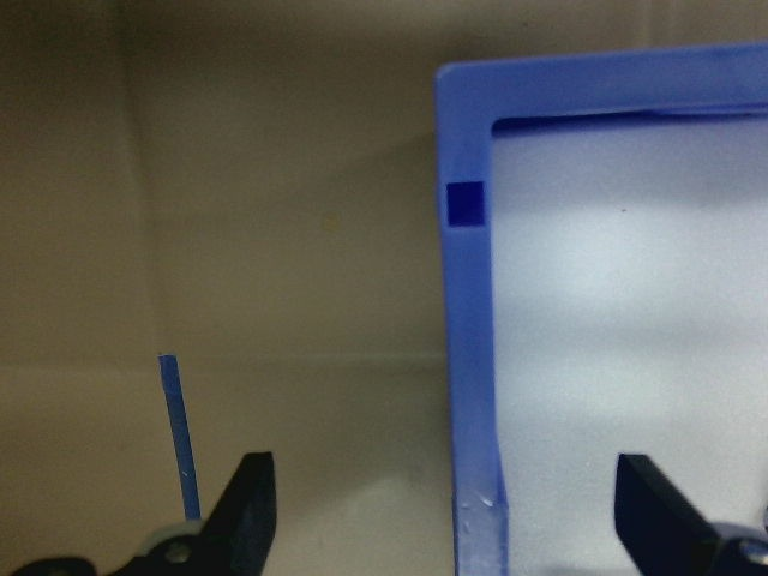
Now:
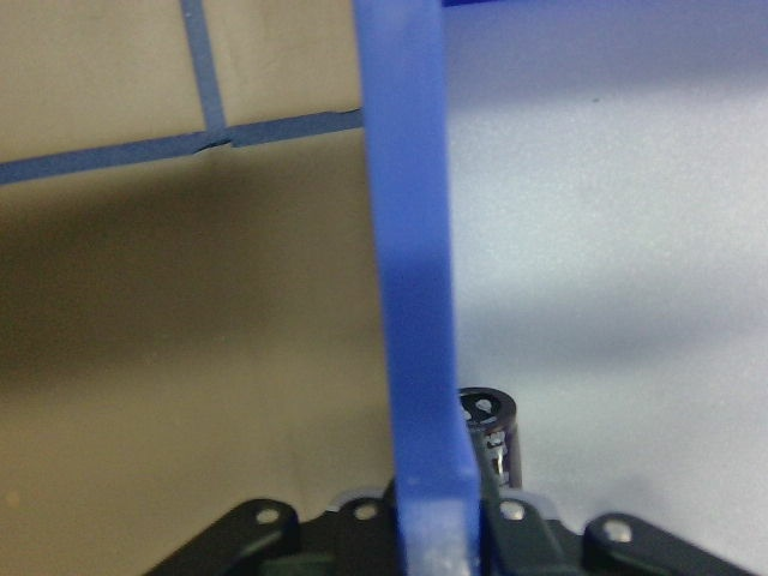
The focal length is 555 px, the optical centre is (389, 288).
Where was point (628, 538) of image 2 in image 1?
on the gripper
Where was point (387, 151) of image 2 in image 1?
moved
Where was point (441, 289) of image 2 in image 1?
moved
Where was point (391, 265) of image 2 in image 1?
moved
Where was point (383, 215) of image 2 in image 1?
moved
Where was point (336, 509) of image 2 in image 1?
on the gripper
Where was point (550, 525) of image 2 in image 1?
on the gripper
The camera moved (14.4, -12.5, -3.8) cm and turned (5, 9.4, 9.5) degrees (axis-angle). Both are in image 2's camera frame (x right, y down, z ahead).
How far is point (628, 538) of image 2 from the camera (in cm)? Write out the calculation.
Same point in image 1: it moves with the camera, so can't triangulate
Depth: about 10.3 cm
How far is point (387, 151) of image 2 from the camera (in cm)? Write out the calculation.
Same point in image 1: it moved, so can't triangulate
Depth: about 8.2 cm
